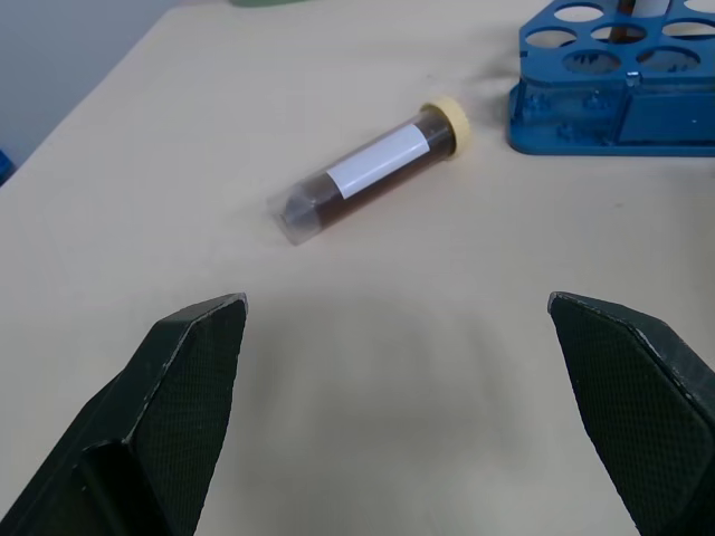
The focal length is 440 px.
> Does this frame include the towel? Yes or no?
No
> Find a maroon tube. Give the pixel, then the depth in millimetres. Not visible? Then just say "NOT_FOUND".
column 370, row 168, 227 millimeters
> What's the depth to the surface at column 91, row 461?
Roughly 55 millimeters
